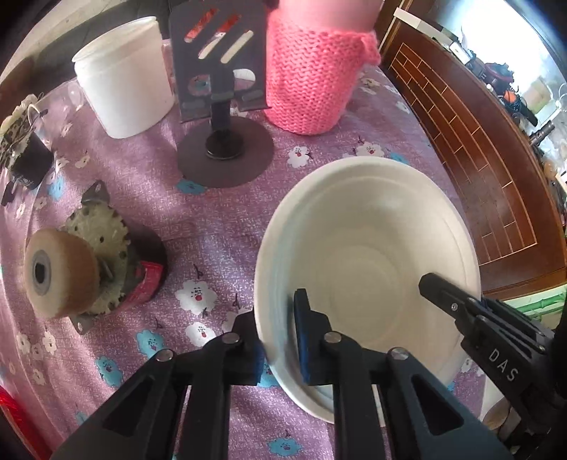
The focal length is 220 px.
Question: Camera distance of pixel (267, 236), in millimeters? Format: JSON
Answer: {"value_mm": 91}

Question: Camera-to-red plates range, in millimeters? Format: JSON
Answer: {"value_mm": null}

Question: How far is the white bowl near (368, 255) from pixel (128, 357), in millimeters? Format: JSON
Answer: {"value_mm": 186}

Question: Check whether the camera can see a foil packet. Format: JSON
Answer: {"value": false}

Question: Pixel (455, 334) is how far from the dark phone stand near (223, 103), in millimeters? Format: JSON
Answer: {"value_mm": 219}

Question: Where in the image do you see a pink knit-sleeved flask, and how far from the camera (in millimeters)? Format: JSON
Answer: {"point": [315, 71], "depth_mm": 112}

